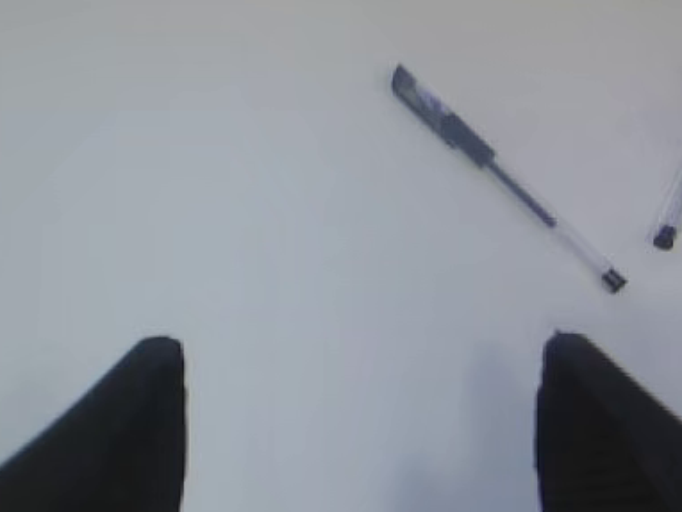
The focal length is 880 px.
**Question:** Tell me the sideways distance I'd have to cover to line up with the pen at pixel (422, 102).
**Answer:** That's 3.4 centimeters to the right.

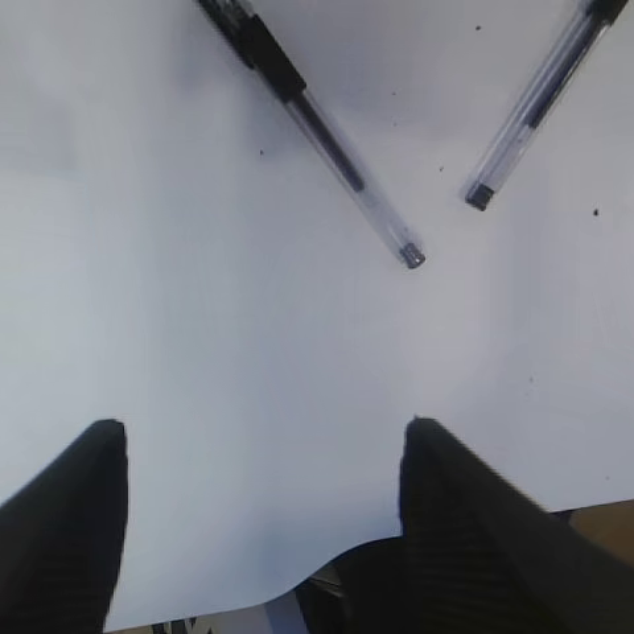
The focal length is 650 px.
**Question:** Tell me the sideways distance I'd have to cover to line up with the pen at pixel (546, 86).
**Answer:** That's 11.0 centimeters to the right.

